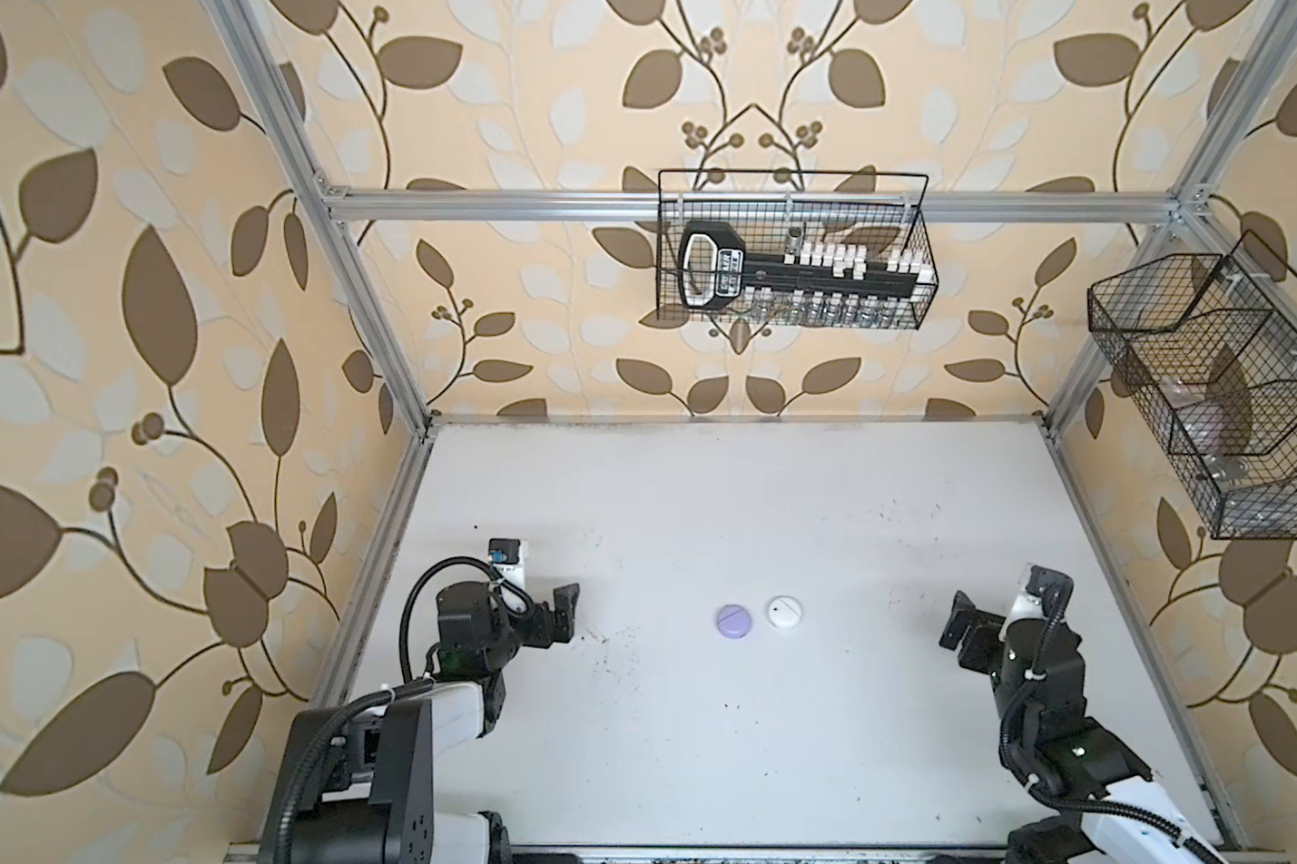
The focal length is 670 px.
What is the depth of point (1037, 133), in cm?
87.0
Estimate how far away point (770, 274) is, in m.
0.86
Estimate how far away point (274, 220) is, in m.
0.86
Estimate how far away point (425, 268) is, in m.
1.03
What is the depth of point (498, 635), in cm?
76.0
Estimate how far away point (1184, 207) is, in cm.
90.9
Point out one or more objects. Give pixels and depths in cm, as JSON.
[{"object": "black tool with white parts", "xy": [717, 266], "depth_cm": 84.7}, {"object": "aluminium frame back bar", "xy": [336, 204], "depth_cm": 93.2}]
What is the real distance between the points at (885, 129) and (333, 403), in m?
0.86
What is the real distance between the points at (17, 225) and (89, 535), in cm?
26.4
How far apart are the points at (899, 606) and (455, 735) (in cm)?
64.6
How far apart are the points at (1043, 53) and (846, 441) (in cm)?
61.4
